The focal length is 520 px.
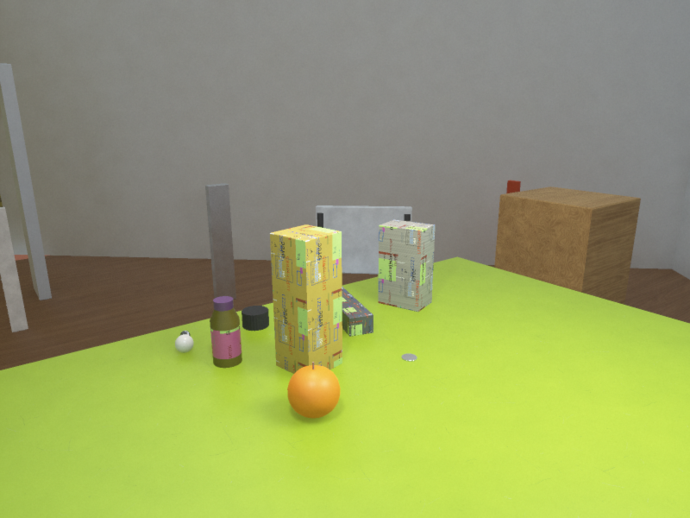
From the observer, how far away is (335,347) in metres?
0.792

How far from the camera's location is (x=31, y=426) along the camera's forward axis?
2.147 feet

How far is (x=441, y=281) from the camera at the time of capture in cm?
119.1

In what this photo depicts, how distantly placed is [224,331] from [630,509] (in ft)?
1.826

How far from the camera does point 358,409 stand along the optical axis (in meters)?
0.688

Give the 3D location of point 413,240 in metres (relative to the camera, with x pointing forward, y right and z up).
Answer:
(0.983, 0.130, 0.035)

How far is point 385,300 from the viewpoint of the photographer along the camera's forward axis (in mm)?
1052

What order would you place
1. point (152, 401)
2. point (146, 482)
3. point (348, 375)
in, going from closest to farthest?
point (146, 482)
point (152, 401)
point (348, 375)

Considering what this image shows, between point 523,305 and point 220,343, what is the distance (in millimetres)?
610

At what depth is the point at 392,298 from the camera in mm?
1040

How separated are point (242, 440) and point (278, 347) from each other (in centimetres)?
18.8

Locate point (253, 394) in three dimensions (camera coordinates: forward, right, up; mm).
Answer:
(725, -129, -190)

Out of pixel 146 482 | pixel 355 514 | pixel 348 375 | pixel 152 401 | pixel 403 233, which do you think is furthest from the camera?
pixel 403 233

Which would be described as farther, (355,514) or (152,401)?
(152,401)

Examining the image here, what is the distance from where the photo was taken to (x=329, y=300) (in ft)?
2.497

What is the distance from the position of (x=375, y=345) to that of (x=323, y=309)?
0.163 metres

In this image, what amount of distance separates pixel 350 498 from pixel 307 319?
26.3 cm

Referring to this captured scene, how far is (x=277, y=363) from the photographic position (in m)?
0.803

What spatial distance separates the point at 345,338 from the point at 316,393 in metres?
0.263

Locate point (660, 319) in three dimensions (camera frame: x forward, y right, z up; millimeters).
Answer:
(976, 595, -113)

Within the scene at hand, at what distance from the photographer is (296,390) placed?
0.647 metres

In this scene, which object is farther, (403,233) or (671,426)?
(403,233)

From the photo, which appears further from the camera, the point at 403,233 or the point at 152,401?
the point at 403,233
